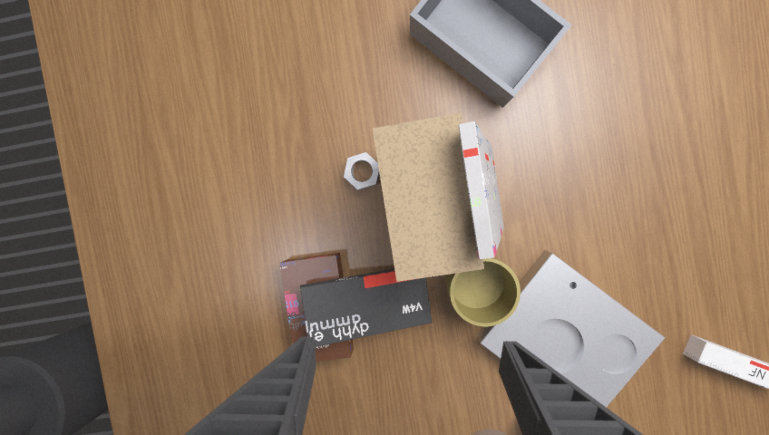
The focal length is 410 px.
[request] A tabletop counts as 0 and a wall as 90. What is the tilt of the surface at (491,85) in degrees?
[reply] ~90 deg
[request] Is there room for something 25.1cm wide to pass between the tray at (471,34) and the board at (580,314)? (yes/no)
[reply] No
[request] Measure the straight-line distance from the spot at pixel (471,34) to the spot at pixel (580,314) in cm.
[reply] ~22.8cm
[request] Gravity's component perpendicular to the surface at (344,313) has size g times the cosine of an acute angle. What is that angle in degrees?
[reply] ~16 deg
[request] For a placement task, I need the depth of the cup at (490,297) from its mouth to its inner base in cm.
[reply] ~3.8cm
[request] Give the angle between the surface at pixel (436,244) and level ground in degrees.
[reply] ~0 deg
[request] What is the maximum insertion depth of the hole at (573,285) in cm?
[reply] ~0.7cm
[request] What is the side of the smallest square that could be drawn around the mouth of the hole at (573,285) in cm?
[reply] ~0.5cm
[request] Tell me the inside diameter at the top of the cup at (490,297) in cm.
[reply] ~4.3cm
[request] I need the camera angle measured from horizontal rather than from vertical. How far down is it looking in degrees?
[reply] ~85 deg
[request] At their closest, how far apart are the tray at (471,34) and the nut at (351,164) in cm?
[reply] ~9.4cm
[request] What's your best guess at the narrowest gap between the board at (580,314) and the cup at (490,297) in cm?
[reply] ~0.4cm
